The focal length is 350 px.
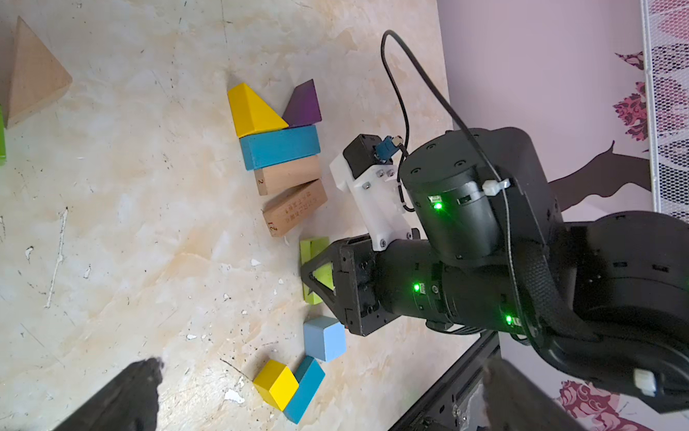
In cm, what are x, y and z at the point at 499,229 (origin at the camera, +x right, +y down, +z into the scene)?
(8.6, 0.6, 20.6)

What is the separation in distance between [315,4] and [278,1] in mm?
60

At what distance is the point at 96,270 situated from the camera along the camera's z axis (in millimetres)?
224

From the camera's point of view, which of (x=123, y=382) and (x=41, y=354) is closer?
(x=123, y=382)

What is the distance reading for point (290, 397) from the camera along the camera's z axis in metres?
0.315

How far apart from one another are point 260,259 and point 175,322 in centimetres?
8.9

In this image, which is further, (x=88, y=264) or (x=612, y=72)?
(x=612, y=72)

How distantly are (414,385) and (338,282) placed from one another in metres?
0.299

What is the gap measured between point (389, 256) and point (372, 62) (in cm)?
30.5

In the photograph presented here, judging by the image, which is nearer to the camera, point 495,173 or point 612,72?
point 495,173

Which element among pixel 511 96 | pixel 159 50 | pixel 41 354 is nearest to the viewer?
pixel 41 354

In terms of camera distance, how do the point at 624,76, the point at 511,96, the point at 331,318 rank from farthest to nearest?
the point at 511,96 → the point at 624,76 → the point at 331,318

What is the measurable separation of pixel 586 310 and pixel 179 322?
26.5 centimetres

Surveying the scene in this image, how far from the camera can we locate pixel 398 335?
0.493m

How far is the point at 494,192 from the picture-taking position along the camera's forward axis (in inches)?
7.58

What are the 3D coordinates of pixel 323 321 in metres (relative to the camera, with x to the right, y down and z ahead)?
(-0.024, 0.100, 0.364)

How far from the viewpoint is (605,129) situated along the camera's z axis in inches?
23.31

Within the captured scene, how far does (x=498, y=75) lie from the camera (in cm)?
66.7

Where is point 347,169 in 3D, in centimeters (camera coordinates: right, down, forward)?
(0.2, -3.9, 30.3)

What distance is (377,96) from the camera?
1.601 ft

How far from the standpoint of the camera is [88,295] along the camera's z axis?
0.220m

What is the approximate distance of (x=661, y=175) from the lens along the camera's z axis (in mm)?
551
